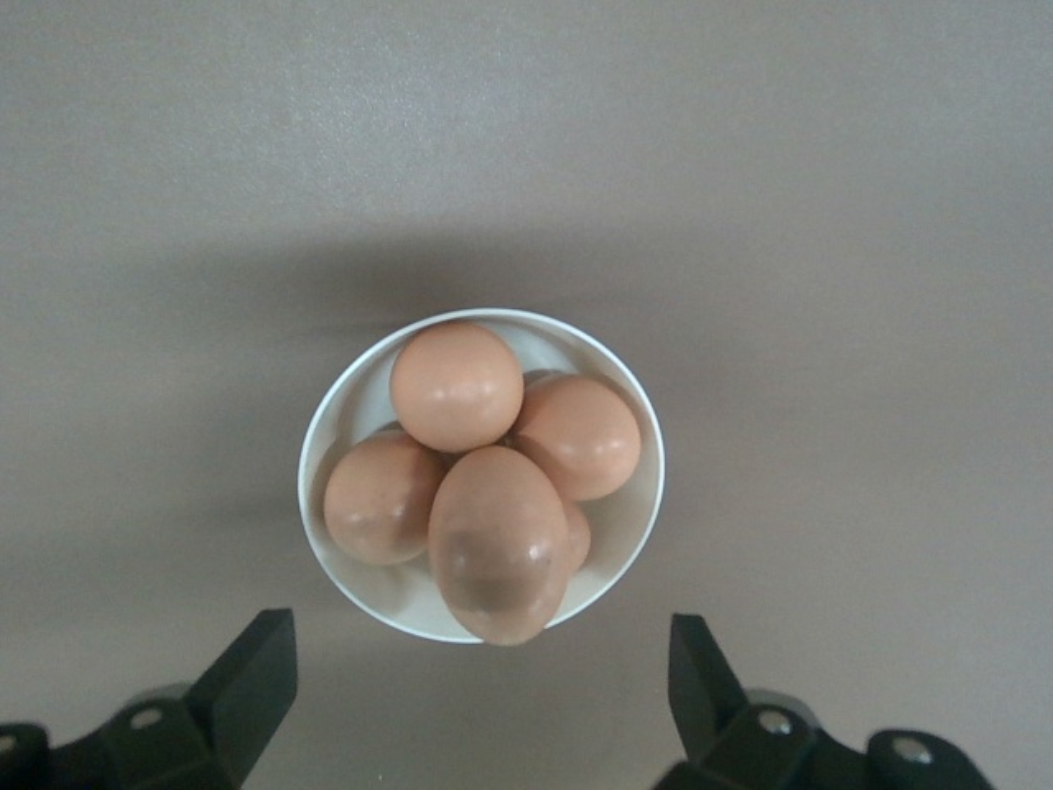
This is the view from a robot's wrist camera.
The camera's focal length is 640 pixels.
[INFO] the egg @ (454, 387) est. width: 4.0 centimetres
